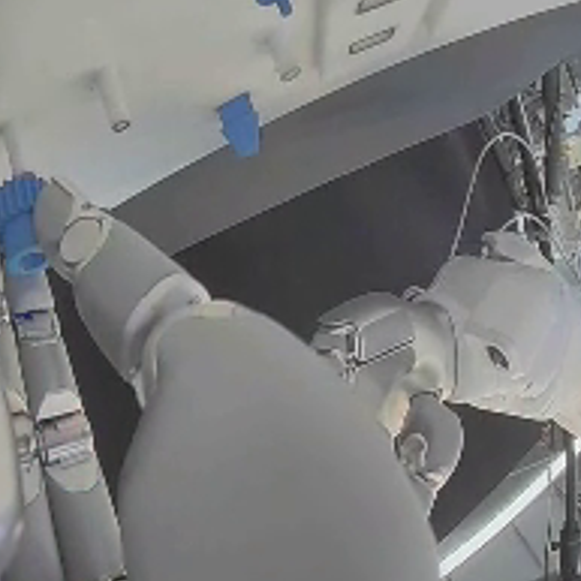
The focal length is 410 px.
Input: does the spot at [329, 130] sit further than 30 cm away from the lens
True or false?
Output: True.
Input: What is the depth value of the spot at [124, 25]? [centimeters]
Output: 11.6
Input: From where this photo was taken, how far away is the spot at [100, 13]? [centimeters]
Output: 10.5
